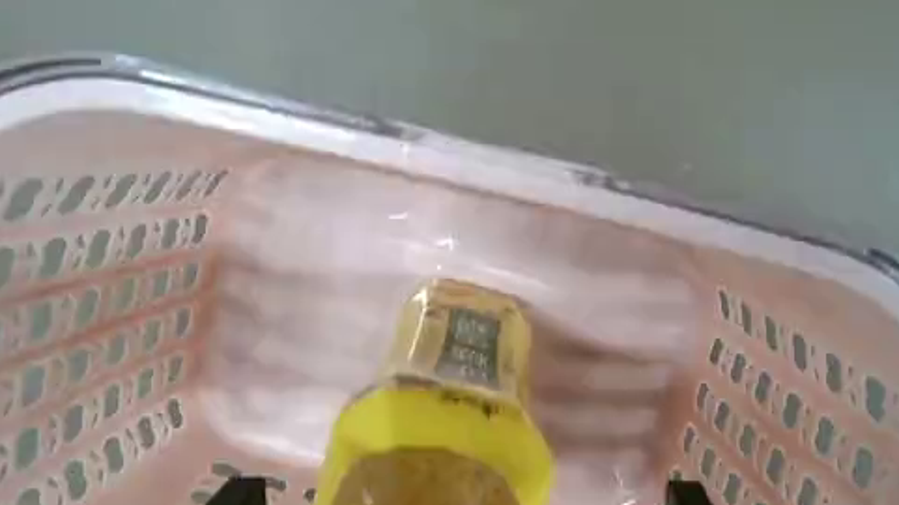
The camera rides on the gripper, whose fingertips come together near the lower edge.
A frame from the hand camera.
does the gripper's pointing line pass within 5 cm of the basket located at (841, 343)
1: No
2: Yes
1: No
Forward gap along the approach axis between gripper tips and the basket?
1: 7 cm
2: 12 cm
1: 7 cm
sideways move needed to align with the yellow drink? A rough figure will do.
1 cm left.
